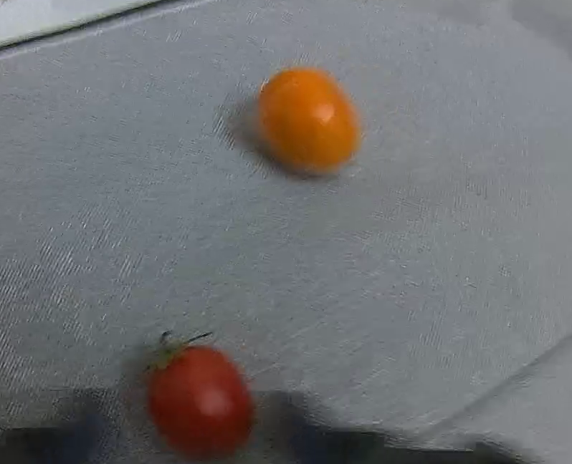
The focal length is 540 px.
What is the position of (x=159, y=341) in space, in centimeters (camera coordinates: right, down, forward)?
(-3.6, 3.2, 14.8)

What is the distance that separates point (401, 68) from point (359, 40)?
0.02m

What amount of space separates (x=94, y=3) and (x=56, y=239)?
0.353 ft

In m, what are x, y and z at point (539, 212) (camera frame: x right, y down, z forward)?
(0.101, -0.009, 0.195)

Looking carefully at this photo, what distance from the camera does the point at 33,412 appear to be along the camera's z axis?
13.1cm

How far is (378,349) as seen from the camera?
0.16 metres

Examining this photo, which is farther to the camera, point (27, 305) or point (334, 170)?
point (334, 170)

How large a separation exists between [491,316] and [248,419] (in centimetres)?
9.2

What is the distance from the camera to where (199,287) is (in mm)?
158

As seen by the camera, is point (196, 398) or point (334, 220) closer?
point (196, 398)

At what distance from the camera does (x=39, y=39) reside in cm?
19.0

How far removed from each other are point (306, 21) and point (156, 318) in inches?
5.43

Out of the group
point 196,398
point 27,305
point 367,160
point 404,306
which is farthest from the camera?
point 367,160

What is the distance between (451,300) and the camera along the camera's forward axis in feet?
0.56

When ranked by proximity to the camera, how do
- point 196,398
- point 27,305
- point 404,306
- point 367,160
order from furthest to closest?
point 367,160 > point 404,306 > point 27,305 > point 196,398

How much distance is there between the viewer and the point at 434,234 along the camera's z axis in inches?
7.13

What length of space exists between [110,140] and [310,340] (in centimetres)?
9.4

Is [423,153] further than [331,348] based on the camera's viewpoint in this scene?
Yes

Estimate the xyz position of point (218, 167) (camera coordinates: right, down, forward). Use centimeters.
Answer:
(-2.2, -2.2, 17.8)

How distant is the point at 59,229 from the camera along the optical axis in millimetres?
157

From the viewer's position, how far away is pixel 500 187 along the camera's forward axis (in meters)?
0.20

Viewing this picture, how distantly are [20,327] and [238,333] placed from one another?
6.5 centimetres

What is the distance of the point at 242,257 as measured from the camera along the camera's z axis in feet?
0.54
